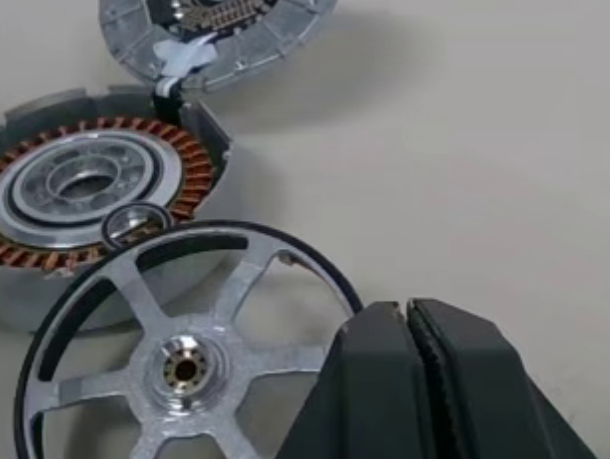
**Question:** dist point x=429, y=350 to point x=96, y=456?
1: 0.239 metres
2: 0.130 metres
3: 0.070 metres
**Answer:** 2

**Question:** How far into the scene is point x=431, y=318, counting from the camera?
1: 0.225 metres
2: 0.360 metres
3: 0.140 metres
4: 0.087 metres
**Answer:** 4

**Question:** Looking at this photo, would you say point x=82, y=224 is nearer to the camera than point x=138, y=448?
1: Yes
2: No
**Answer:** 2

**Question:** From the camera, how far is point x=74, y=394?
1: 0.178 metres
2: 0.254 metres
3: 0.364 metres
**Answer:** 1

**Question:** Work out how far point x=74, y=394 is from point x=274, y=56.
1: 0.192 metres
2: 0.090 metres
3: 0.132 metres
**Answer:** 3

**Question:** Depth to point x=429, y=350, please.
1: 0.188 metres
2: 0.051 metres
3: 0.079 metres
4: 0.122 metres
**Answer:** 3

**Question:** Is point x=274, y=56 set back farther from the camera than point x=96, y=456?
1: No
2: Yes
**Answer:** 2

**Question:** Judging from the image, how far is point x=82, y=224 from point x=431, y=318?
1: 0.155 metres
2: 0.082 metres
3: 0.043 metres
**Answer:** 1

